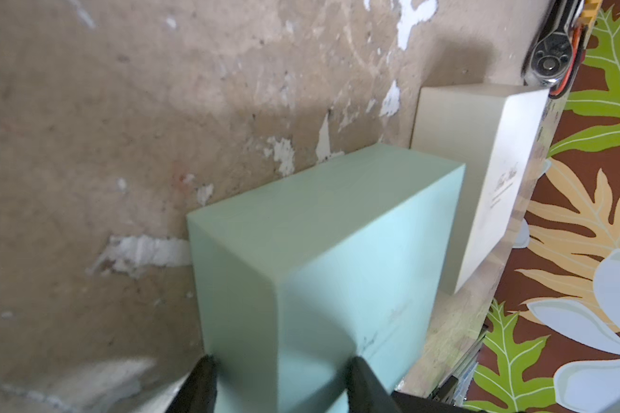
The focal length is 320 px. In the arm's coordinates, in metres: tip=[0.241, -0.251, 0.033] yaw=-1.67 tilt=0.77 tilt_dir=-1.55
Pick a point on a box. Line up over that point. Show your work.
Box: pixel (318, 253)
Going straight down, the gripper lands at: (284, 377)
Offset right in the image ≈ -0.003 m
Offset up in the image ≈ 0.048 m
Image right, in the arm's axes = (cos(yaw), sin(yaw)) = (cos(-1.67), sin(-1.67)) = (-0.099, -0.995)
Image up, in the arm's axes = (-sin(yaw), cos(yaw)) = (0.995, -0.099)
Move = offset right × image right + offset up × image up = -0.003 × (-0.099, -0.995) + 0.048 × (0.995, -0.099) = (0.048, -0.002) m
Target = tip + move = (0.241, -0.251) + (0.048, -0.002) = (0.289, -0.253) m
Length of the move = √(0.048² + (-0.002)²) = 0.048 m
Lined up already (within 0.02 m)? 0.048 ≥ 0.02, so no
